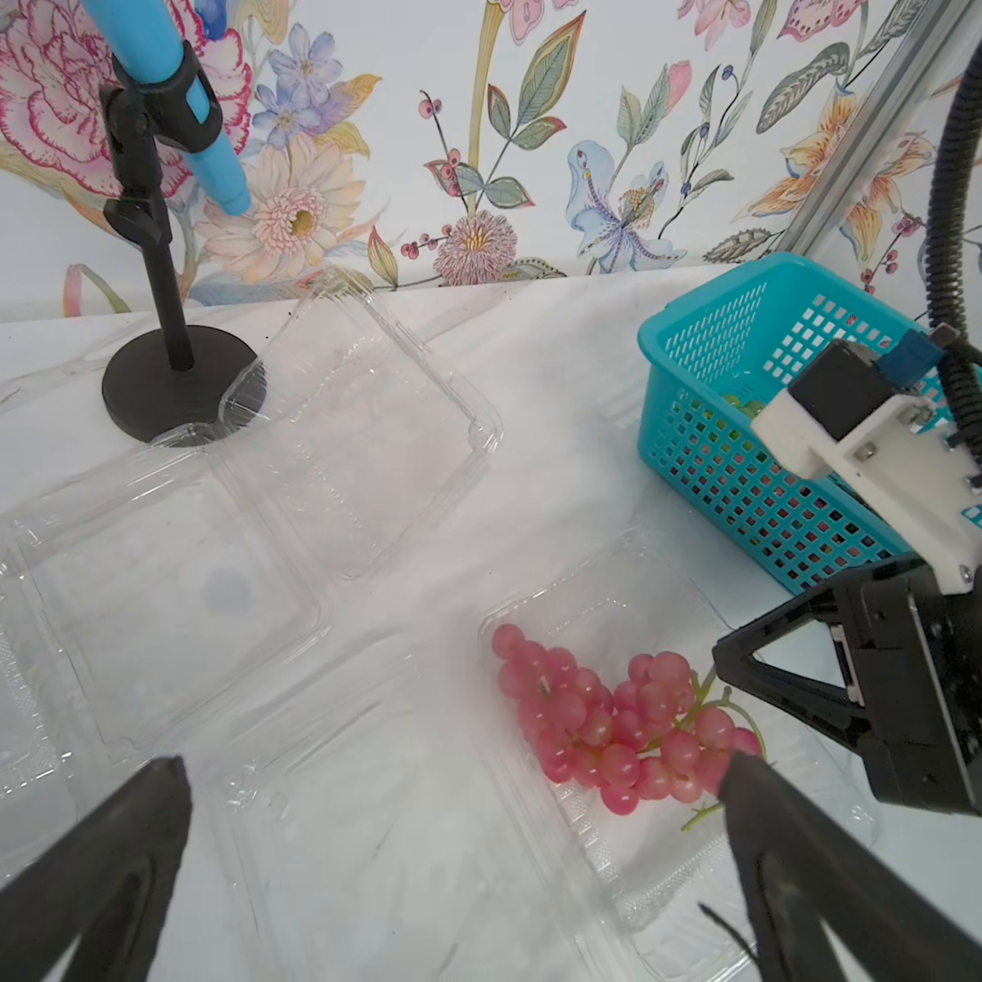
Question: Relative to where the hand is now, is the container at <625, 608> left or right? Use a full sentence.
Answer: The side of the gripper that the container at <625, 608> is on is the right.

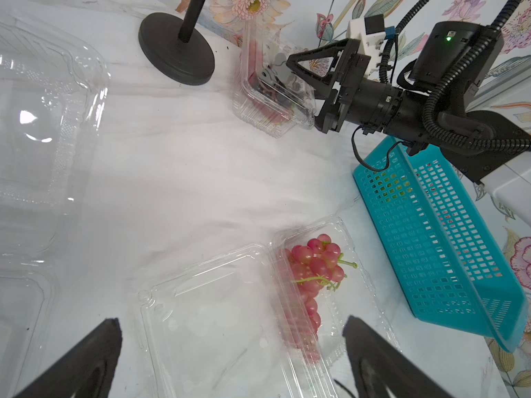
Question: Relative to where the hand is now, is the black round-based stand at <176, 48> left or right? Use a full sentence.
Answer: The side of the gripper that the black round-based stand at <176, 48> is on is the left.

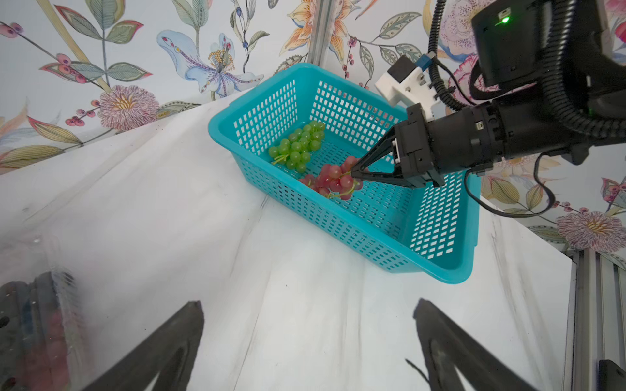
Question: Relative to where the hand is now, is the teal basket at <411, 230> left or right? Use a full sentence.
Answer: The side of the gripper that the teal basket at <411, 230> is on is the right.

